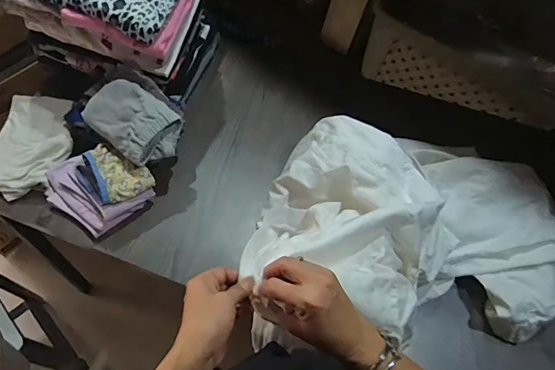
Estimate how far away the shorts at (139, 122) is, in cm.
68.5
